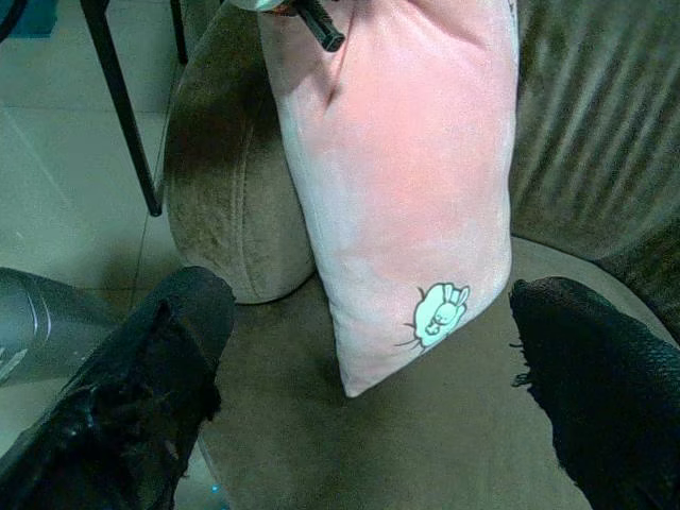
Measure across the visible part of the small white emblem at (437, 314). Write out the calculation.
True size ≈ 7.4 cm
Edges: (422, 347), (452, 284)
Size in pixels = √((452 - 422)² + (347 - 284)²) = 70 px
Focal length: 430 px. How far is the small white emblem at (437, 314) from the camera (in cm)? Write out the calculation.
Distance = focal length · true size / size in pixels = 430 · 7.4 / 70 = 45.5 cm
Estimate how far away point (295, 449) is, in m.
0.45
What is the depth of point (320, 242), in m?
0.40
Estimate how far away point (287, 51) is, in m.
0.30
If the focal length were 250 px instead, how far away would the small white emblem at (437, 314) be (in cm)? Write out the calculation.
Distance = focal length · true size / size in pixels = 250 · 7.4 / 70 = 26.4 cm
